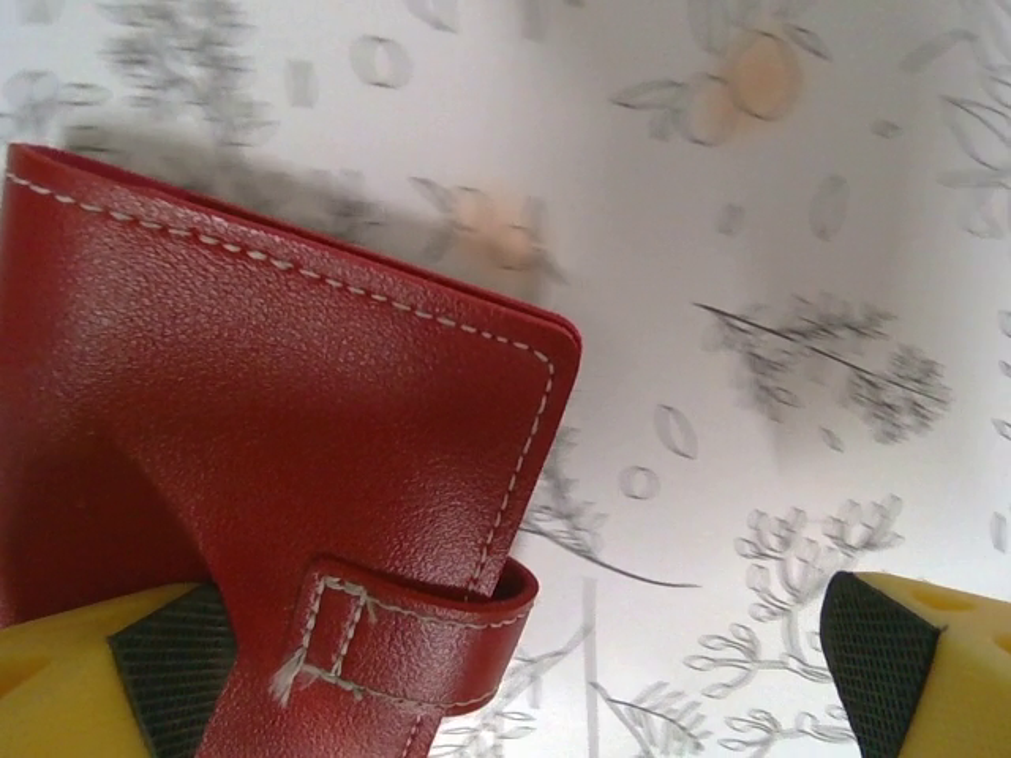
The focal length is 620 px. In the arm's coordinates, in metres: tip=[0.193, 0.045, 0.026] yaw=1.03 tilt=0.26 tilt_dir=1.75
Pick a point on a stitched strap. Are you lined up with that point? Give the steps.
Stitched strap: at (424, 645)
Going straight down, the gripper lands at: (521, 602)
Gap right in the image ≈ -0.015 m
Gap up in the image ≈ -0.003 m
Image right, in the arm's axes = (cos(yaw), sin(yaw)) = (cos(1.03), sin(1.03)) = (0.515, 0.857)
Image up, in the arm's axes = (-sin(yaw), cos(yaw)) = (-0.857, 0.515)
Move = gap right × image right + gap up × image up = -0.015 × (0.515, 0.857) + (-0.003) × (-0.857, 0.515) = (-0.005, -0.014) m
Target = tip + move = (0.193, 0.045) + (-0.005, -0.014) = (0.188, 0.031) m
Distance to move = √((-0.005)² + (-0.014)²) = 0.015 m
Lined up (within 0.02 m)? 0.015 < 0.02, so yes
